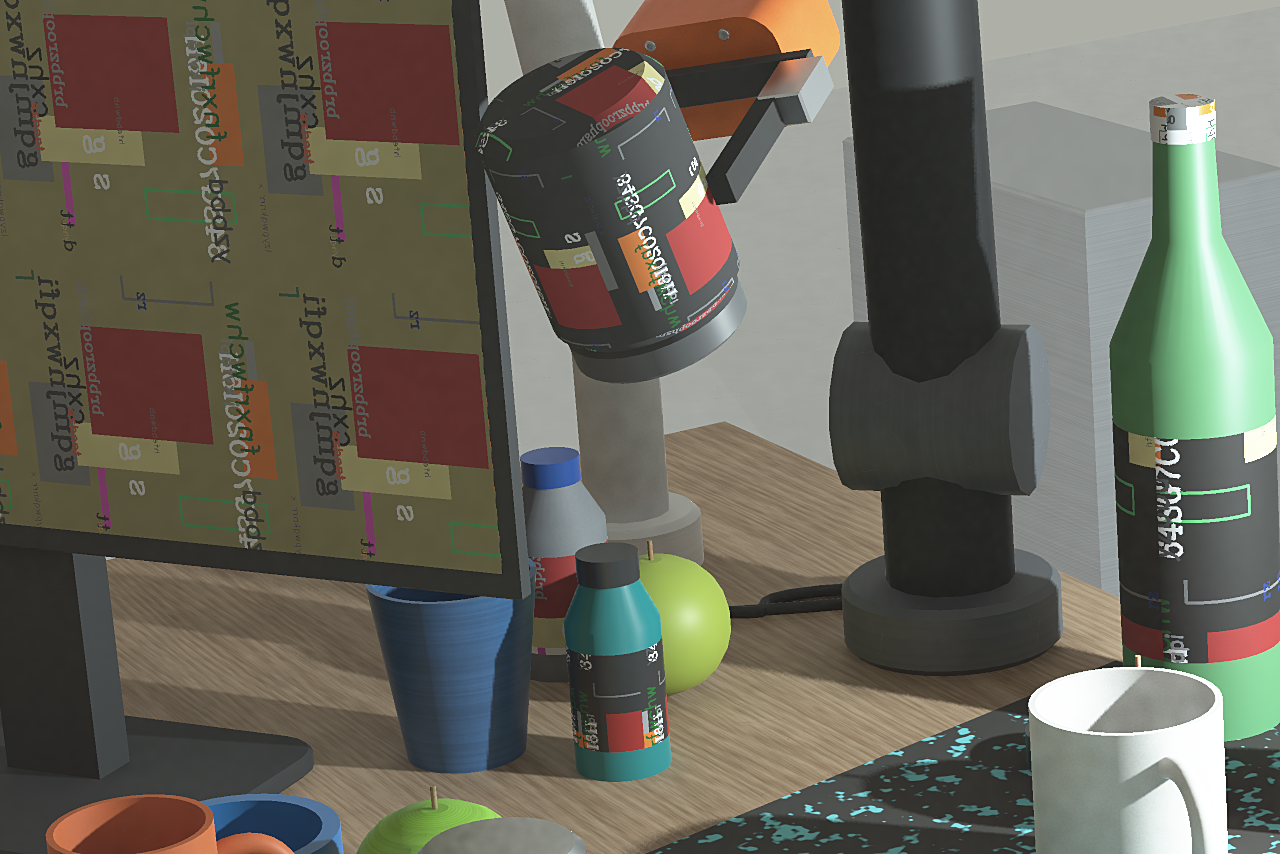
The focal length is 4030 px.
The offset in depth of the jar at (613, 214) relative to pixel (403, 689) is -1.3 feet.
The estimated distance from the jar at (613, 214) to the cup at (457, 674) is 1.4 feet.
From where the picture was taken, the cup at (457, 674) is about 6.3 feet away.
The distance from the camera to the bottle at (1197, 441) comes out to 6.1 feet.
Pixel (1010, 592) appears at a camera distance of 6.6 feet.
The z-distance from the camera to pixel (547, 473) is 6.6 feet.
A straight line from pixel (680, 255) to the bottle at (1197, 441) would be 1.3 feet long.
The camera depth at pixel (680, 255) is 5.1 feet.
